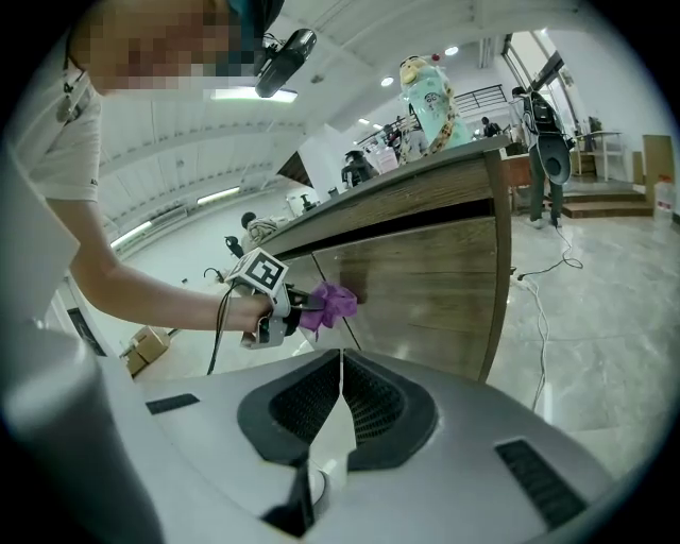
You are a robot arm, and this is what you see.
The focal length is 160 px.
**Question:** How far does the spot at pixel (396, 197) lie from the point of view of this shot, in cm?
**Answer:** The spot at pixel (396, 197) sits about 20.6 cm away.

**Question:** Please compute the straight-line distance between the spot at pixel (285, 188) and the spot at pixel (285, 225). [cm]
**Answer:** Close to 622.4 cm.

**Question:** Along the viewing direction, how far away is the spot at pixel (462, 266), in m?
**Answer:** Roughly 0.199 m.

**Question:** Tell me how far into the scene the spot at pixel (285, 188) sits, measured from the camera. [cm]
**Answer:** 545.9 cm or so.

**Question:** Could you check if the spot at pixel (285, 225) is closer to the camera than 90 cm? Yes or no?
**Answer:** Yes

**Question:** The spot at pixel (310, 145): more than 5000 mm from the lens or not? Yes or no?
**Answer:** No

